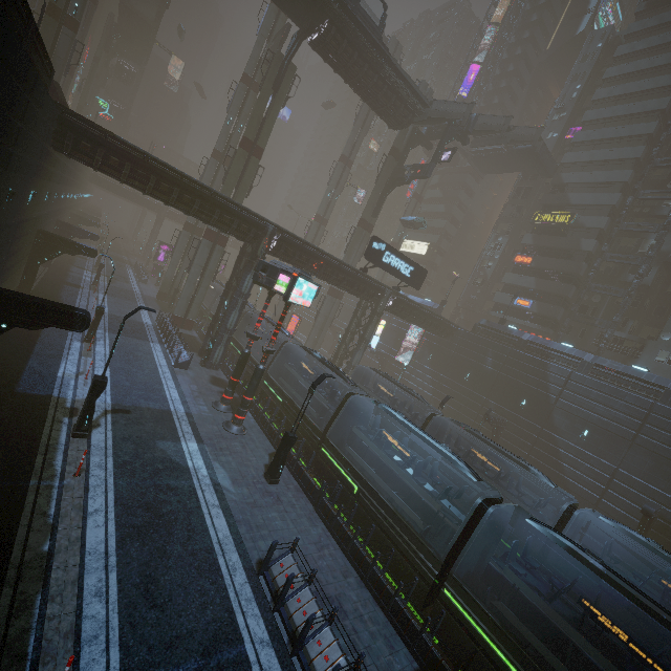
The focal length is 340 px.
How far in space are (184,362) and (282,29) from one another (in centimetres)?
3729

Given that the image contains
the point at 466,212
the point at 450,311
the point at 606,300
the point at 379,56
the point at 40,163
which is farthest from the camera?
the point at 450,311

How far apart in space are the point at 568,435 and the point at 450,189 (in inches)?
2018

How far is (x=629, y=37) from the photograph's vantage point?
45.0 m

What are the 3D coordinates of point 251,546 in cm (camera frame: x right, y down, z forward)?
(-292, 732, 1162)

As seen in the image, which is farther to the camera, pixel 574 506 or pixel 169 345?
pixel 169 345

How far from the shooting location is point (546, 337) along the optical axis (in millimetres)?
45125

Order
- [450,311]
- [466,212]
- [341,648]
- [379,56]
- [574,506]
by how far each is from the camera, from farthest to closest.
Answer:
[450,311]
[466,212]
[379,56]
[574,506]
[341,648]

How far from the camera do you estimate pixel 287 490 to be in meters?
15.6

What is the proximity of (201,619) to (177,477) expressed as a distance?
563cm

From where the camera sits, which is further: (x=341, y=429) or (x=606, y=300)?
(x=606, y=300)

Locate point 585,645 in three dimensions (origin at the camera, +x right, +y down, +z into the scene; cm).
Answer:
(656, 813, 880)

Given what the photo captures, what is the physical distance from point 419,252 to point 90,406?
60.6 metres

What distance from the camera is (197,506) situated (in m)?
12.3

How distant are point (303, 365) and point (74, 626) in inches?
604

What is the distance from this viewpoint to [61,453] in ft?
39.3

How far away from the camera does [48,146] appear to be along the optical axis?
59.1 ft

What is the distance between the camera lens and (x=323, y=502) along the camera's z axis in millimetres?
14812

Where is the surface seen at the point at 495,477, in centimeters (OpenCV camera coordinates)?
(854, 759, 1792)

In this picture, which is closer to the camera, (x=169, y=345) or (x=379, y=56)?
(x=169, y=345)

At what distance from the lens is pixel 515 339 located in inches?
1425

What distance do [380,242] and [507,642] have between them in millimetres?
24334

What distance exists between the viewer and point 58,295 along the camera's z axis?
27531 mm
